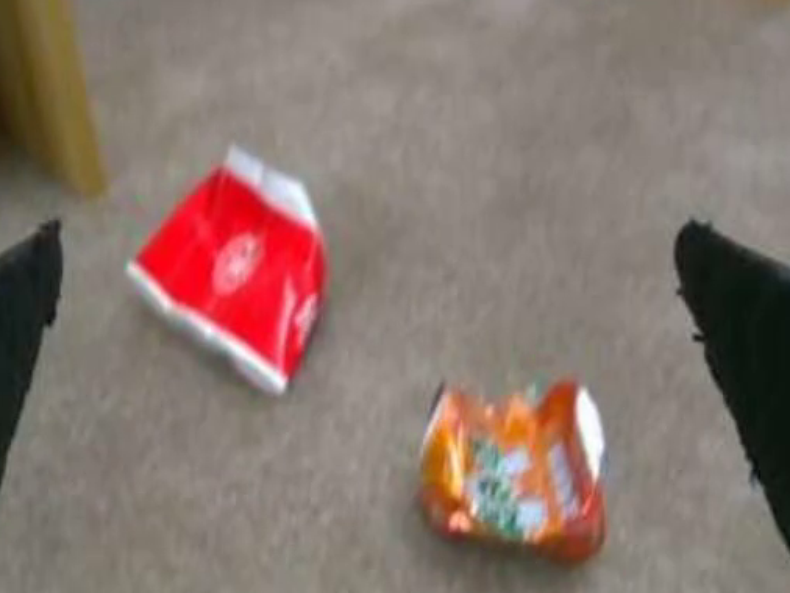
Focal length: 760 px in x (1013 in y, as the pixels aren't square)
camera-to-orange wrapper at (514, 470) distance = 39.3 centimetres
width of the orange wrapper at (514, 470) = 8.9 centimetres
